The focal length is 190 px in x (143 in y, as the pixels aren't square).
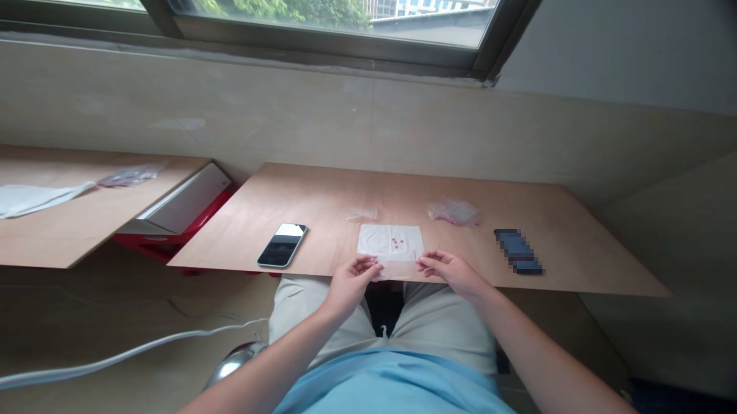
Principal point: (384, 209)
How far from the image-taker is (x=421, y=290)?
491mm

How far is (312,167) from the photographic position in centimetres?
73.1

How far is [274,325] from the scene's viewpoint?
0.372 m

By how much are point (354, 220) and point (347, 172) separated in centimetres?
28.8

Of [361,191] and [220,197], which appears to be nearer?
[361,191]

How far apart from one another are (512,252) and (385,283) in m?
0.714

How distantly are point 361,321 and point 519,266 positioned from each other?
0.429 m

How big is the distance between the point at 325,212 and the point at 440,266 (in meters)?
0.380

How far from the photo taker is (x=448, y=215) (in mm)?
589

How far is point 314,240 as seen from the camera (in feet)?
1.636

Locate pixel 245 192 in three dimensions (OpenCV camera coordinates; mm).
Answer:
(-447, -71, 604)

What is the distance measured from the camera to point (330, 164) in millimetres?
722

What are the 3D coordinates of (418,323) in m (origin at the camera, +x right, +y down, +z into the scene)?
(0.075, 0.326, 0.405)

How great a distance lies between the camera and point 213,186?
0.712 metres

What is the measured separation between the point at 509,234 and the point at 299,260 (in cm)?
58.3

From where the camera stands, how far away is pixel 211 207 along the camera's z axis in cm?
71.0

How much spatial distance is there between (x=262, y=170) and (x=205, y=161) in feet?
0.688

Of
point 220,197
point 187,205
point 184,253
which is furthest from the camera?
point 220,197

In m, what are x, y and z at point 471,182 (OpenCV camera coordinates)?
(0.342, -0.143, 0.738)

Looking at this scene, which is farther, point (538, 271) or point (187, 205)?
point (187, 205)

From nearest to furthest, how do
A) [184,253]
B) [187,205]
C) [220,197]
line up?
[184,253]
[187,205]
[220,197]

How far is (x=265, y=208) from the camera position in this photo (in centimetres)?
56.7

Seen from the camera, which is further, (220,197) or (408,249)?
(220,197)
